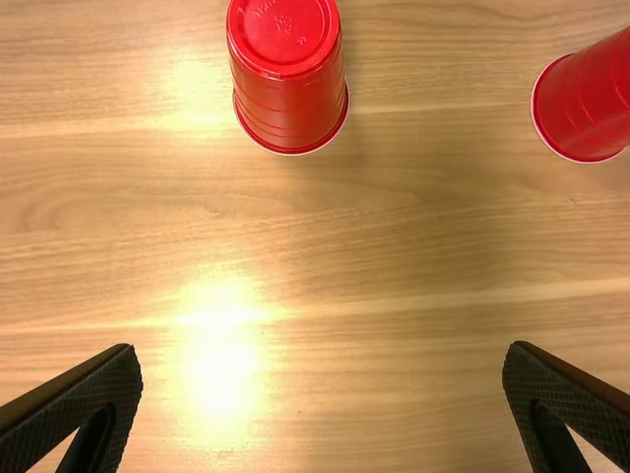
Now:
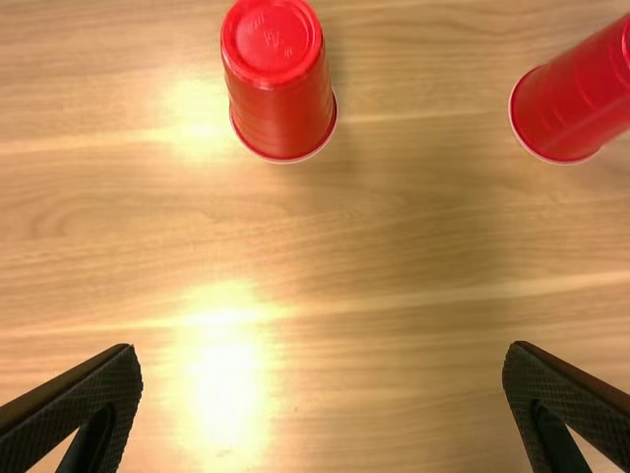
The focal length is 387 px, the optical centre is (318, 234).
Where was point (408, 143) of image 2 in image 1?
[422, 137]
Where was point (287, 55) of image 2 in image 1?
[301, 44]
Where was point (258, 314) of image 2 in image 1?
[261, 315]
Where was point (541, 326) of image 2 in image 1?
[553, 332]
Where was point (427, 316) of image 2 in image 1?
[436, 320]
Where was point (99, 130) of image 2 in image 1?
[93, 116]
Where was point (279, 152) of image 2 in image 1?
[286, 144]
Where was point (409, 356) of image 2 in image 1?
[416, 359]
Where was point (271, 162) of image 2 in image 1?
[277, 154]
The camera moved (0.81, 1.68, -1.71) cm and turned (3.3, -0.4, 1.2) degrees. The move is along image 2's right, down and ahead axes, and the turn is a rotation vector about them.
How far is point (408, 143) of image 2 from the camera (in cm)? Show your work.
Match in image 1: (422, 137)
Lens distortion: small
With the camera's turn undone = (422, 137) rotated by (-3.3, 0.4, -1.2) degrees = (422, 158)
Disparity in y = 158 - 143 = 15 px
Pixels from centre = 158 - 234 = -76 px
Depth = (focal length * move down - pixels from centre * move ahead) / disparity = (387 * 1.68 - (-76) * (-1.71)) / 15 = (650.16 - 129.96) / 15 = 520.2 / 15 = 34.7 cm
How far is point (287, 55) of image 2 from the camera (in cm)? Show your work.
Match in image 1: (301, 44)
Lens distortion: small
With the camera's turn undone = (301, 44) rotated by (-3.3, 0.4, -1.2) degrees = (300, 71)
Disparity in y = 71 - 55 = 16 px
Pixels from centre = 71 - 234 = -163 px
Depth = (focal length * move down - pixels from centre * move ahead) / disparity = (387 * 1.68 - (-163) * (-1.71)) / 16 = (650.16 - 278.73) / 16 = 371.43 / 16 = 23.2 cm
